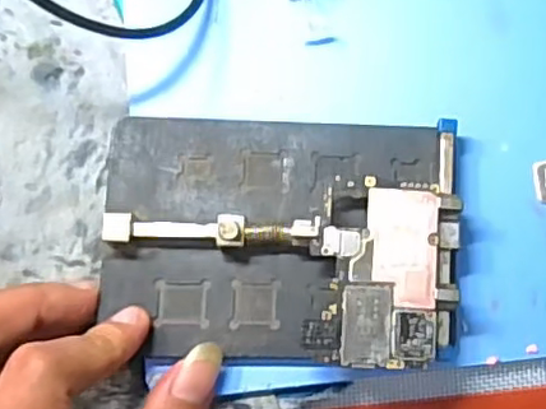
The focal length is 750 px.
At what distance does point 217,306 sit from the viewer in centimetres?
27.8

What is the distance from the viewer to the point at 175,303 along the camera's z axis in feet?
0.918

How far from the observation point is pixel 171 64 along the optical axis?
0.307 m

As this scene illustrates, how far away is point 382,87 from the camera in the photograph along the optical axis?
0.298 metres

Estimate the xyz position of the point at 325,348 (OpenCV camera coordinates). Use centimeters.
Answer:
(1.9, 5.0, 25.8)

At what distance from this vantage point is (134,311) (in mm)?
272

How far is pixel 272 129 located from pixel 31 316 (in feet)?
0.349

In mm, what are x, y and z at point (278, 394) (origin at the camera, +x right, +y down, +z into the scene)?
(3, 70, 278)

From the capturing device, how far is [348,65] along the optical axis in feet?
0.989

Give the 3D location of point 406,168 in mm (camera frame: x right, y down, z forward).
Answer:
(52, -14, 285)

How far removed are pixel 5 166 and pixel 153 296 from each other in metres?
0.081

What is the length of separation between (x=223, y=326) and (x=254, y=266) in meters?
0.024

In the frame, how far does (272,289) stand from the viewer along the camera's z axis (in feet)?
0.910

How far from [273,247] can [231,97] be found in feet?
0.214

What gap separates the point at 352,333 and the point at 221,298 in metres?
0.052

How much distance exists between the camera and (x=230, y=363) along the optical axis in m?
0.275

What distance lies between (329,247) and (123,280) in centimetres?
7.6

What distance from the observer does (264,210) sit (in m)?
0.284
